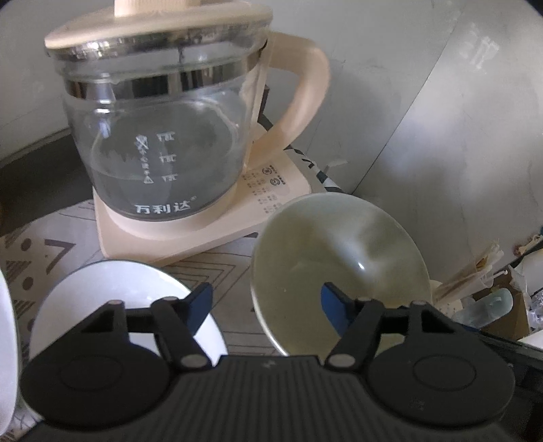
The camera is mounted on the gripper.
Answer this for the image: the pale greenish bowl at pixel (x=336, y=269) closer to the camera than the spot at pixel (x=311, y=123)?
yes
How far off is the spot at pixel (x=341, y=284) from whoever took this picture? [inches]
Around 8.7 in.
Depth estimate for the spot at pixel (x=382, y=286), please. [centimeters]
It's roughly 21.1 cm from the lens.
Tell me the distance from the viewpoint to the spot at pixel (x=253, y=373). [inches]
About 2.2 in from the camera.
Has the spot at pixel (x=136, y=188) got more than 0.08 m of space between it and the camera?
yes
